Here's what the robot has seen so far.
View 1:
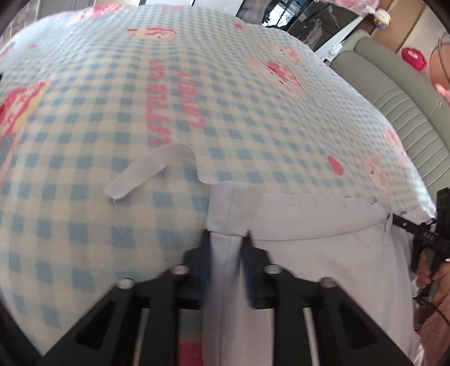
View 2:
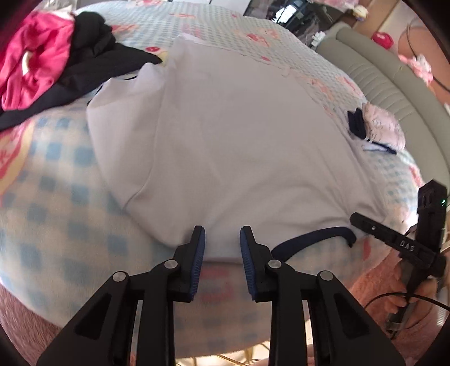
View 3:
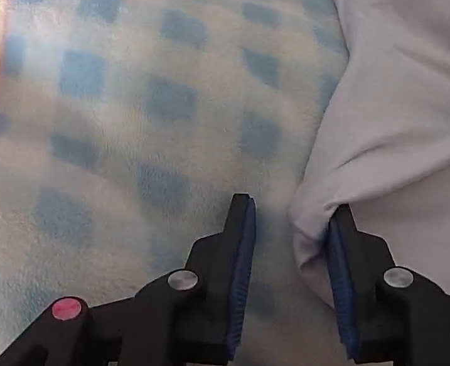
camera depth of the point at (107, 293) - 9.4 centimeters
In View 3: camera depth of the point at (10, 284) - 8.2 centimeters
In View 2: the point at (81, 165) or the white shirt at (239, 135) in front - The point at (81, 165)
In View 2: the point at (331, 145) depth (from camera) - 22.6 centimeters
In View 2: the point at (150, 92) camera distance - 12.4 centimeters
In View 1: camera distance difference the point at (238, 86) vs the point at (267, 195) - 10.4 centimeters
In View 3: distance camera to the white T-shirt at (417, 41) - 14.7 centimeters
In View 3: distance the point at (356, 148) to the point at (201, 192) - 5.3 centimeters
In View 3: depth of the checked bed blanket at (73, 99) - 11.7 centimeters
